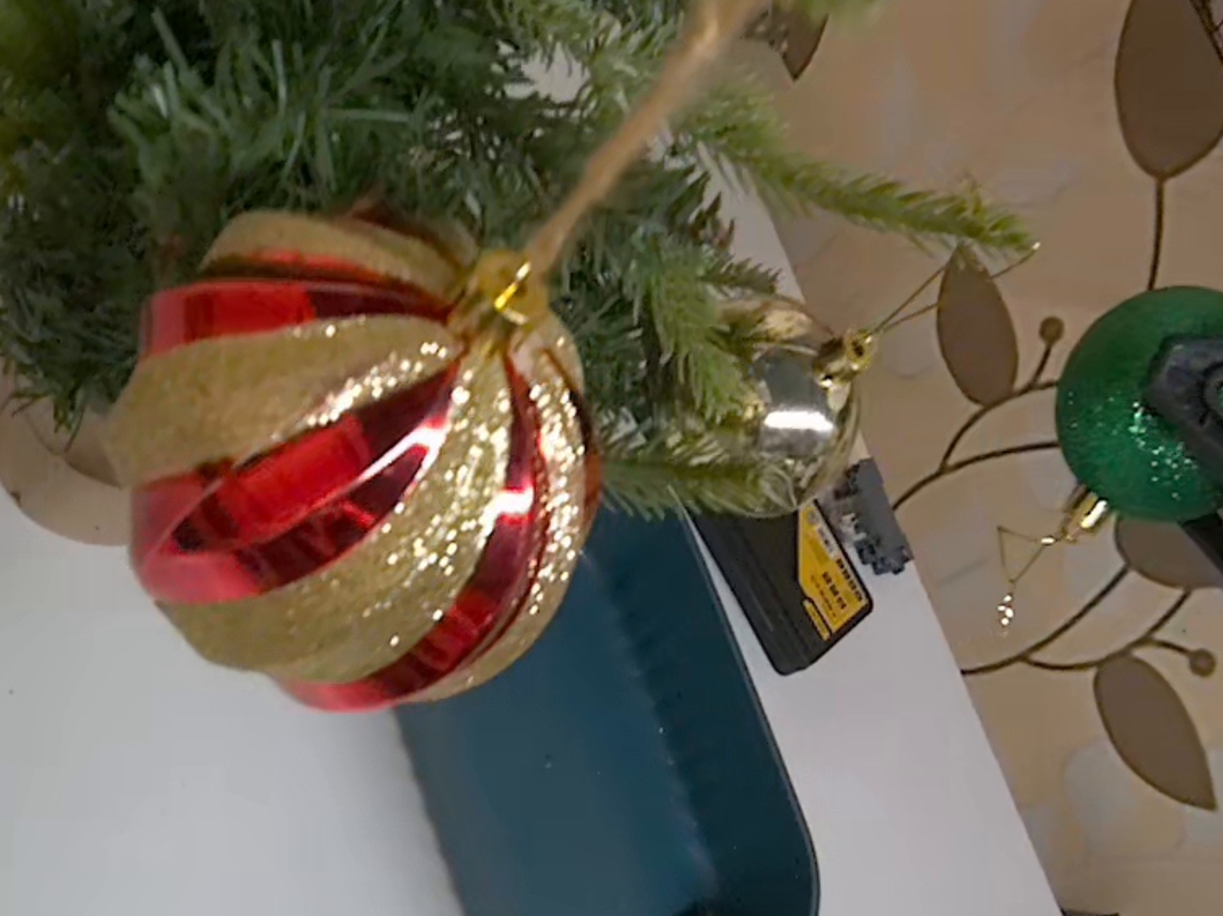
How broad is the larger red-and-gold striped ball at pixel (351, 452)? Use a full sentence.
In reality, the larger red-and-gold striped ball at pixel (351, 452) is 2.7in wide.
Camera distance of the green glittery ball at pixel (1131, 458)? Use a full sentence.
The green glittery ball at pixel (1131, 458) lies at roughly 11.2in from the camera.
